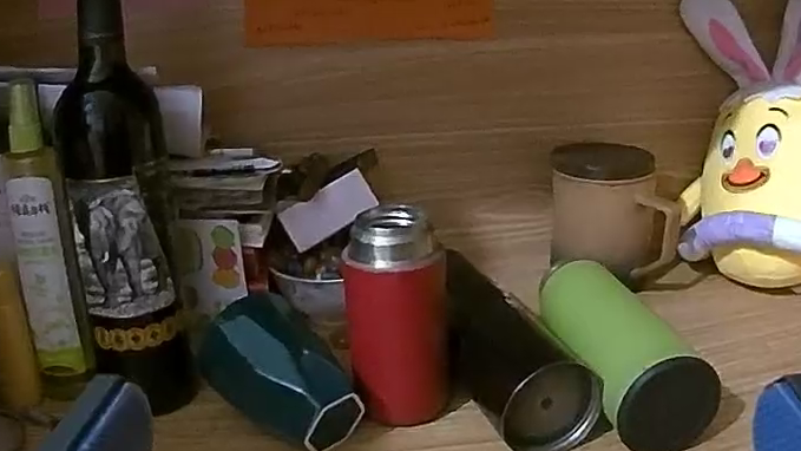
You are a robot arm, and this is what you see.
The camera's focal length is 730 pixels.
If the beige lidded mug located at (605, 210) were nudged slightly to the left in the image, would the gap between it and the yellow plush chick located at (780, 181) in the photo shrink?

no

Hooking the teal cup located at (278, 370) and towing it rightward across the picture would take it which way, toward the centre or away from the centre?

toward the centre

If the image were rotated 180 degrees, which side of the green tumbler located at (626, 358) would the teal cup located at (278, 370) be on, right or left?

right

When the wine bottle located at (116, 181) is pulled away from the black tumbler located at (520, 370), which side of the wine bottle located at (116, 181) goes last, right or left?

right

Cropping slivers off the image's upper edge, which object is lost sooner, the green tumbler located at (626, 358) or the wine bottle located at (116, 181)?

the wine bottle

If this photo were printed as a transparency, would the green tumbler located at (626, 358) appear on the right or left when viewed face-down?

left

